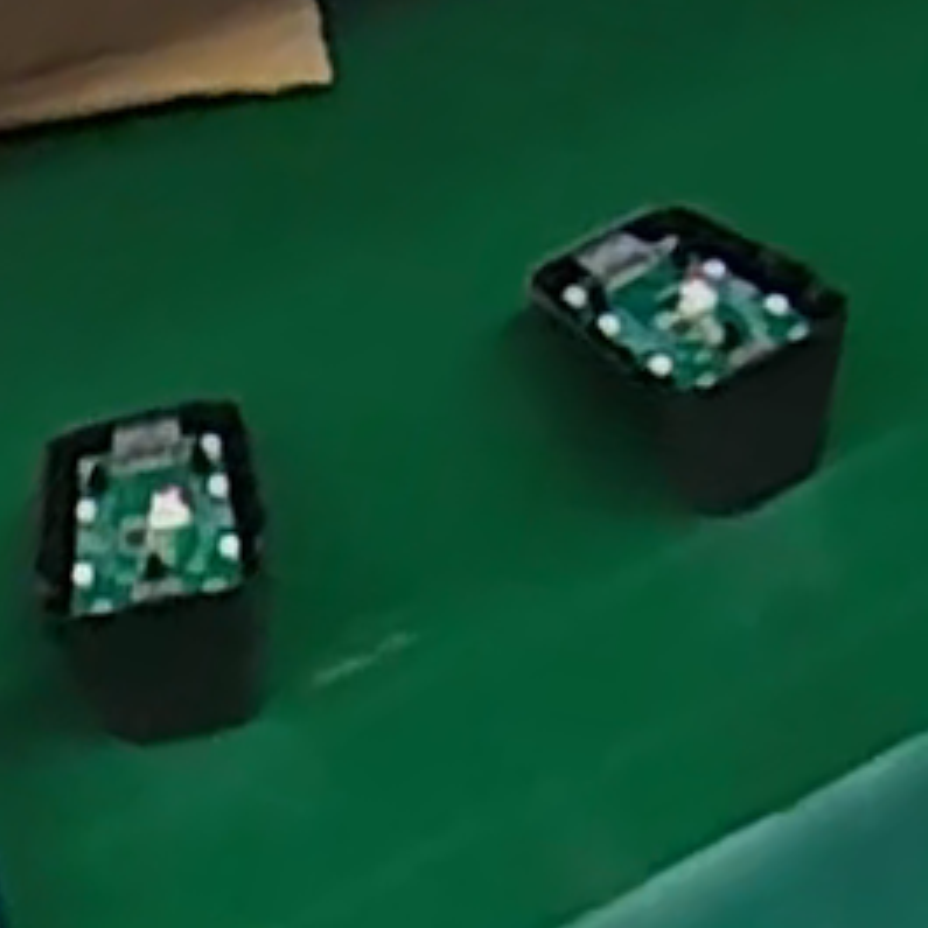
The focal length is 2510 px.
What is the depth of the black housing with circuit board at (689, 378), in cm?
51.6
